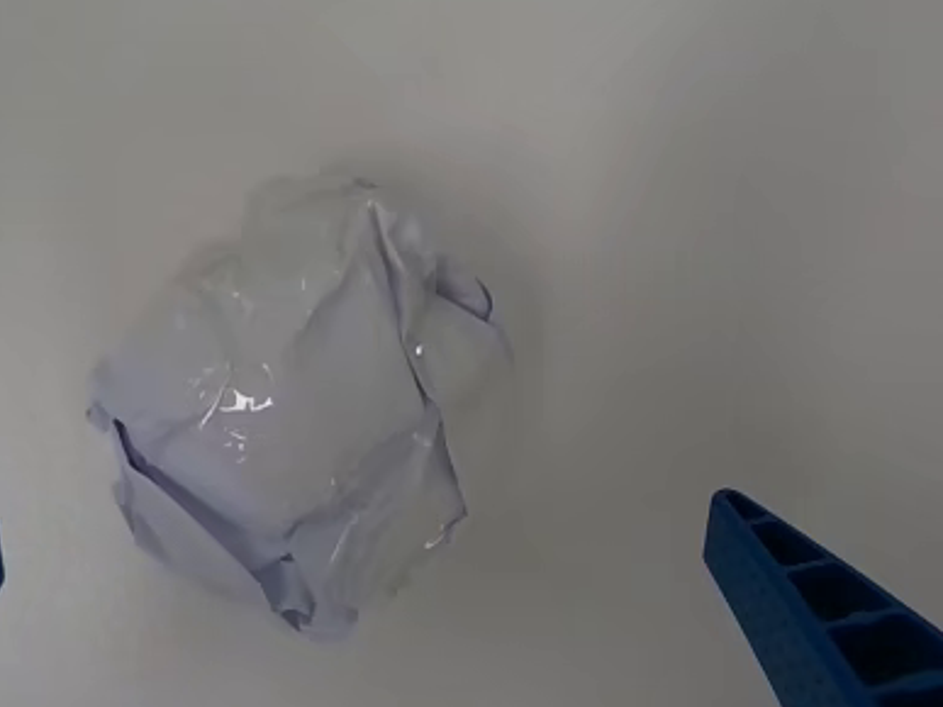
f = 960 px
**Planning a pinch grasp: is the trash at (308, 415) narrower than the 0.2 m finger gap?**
Yes.

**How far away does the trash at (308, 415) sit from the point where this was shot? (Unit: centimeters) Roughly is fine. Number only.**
15

